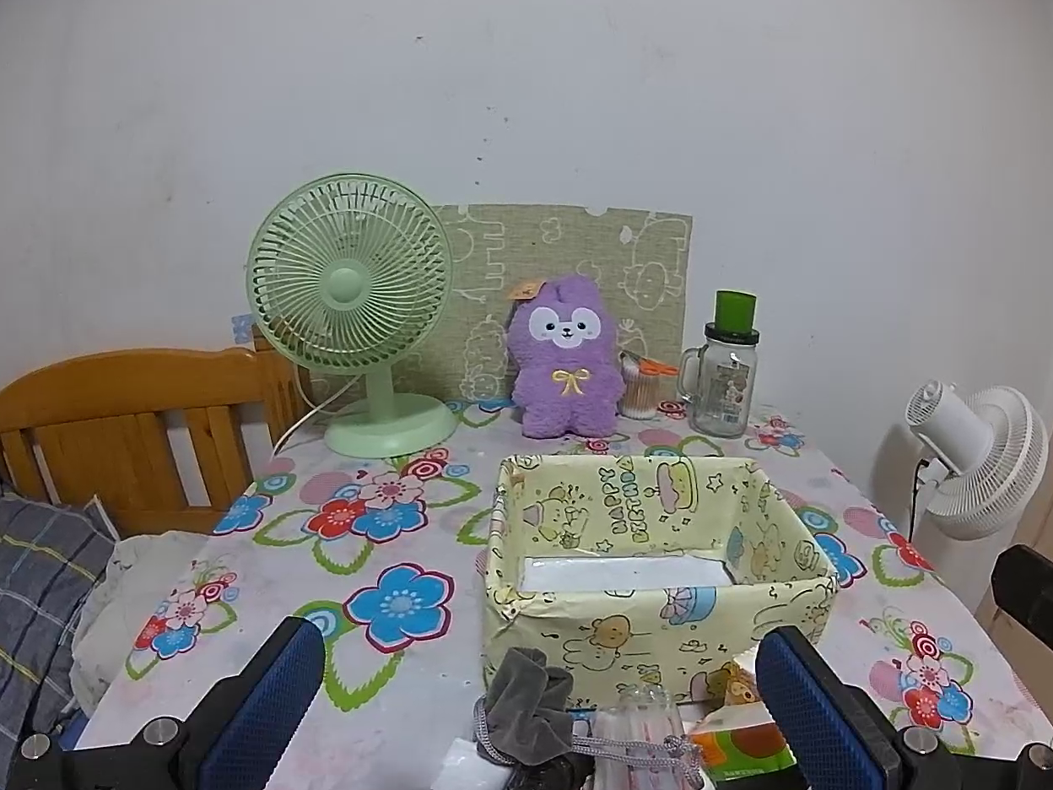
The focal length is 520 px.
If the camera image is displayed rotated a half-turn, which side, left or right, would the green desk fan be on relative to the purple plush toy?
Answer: right
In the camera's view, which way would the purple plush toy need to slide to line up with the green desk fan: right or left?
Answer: left
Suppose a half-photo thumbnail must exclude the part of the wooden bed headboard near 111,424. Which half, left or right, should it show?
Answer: right
